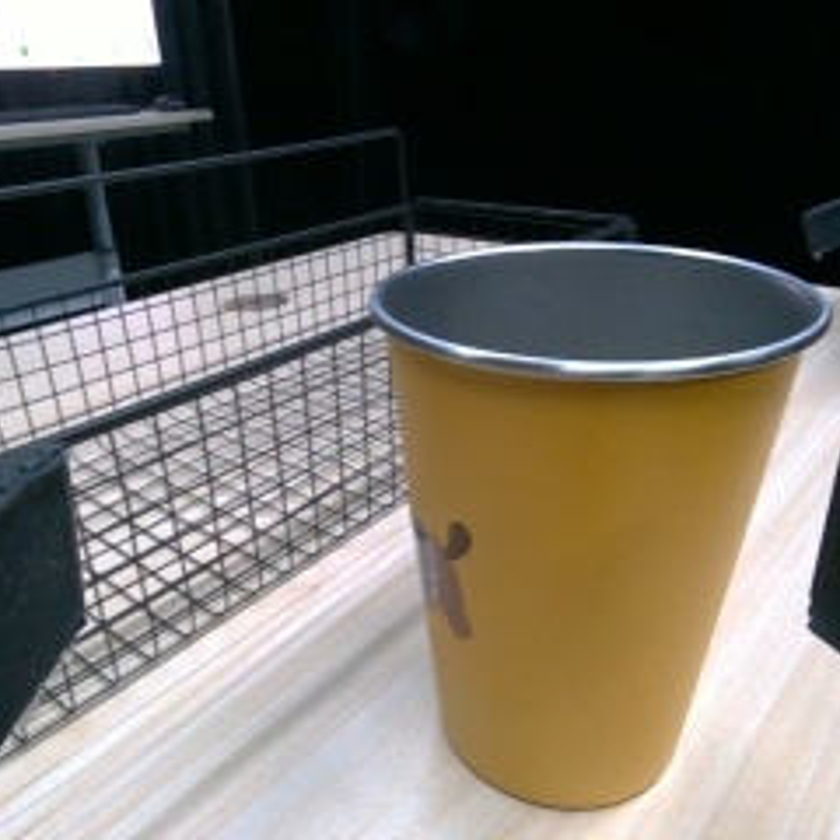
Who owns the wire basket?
I can't tell from a photo.
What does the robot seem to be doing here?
It seems to be moving its gripper in to grasp something on the table.
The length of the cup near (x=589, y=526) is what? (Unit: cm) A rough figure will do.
approximately 12 centimeters
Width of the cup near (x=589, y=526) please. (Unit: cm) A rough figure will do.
approximately 7 centimeters
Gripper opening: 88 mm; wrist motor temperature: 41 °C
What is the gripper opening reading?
88 mm
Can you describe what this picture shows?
A yellow cup with a silver rim stands on a light wooden table beside a black wire basket, with part of a bright screen in the dark background.
